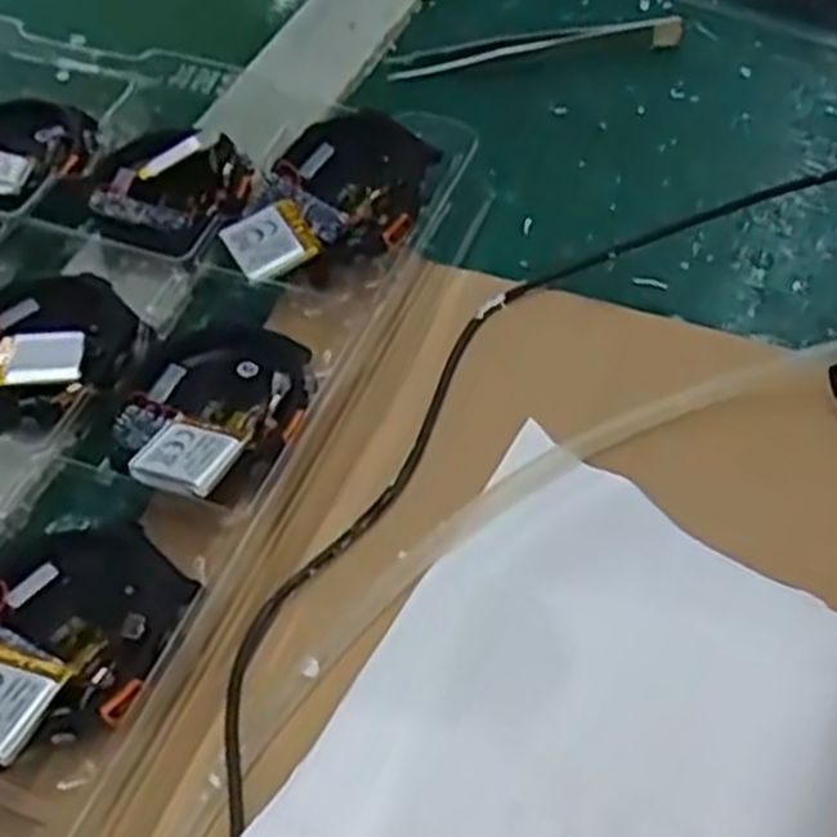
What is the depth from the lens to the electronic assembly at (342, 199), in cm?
29.3
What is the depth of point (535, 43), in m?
0.365
